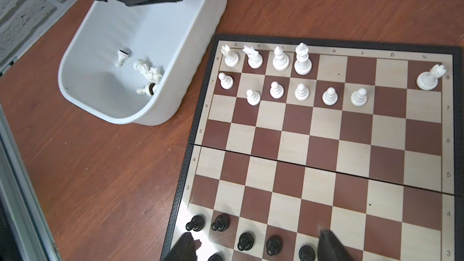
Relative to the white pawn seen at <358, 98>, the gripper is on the left.
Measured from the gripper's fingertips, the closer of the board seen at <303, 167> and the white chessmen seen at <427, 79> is the board.
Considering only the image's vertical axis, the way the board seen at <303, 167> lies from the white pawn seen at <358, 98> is down.
